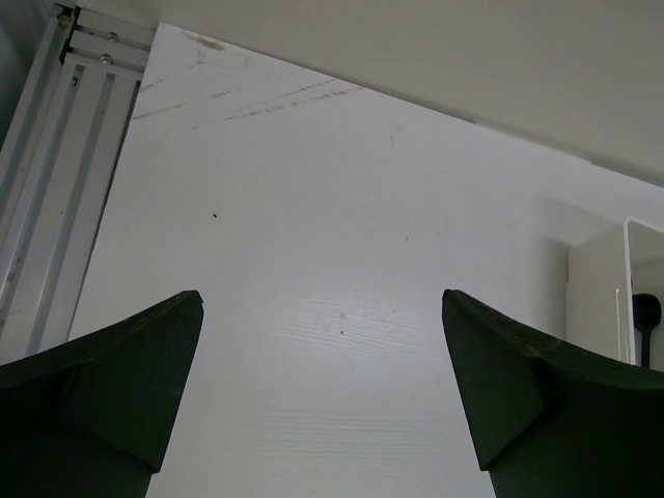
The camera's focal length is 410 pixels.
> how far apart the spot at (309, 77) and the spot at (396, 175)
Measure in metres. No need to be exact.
Around 0.16 m.
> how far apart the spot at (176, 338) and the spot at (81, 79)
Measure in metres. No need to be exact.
Around 0.41 m.
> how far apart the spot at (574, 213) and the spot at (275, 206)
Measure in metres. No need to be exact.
Around 0.44 m.
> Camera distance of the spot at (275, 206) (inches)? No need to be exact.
It's about 17 in away.
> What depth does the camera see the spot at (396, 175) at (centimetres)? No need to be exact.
The spot at (396, 175) sits about 50 cm away.
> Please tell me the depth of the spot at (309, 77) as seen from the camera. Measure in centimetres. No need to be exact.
It's 50 cm away.
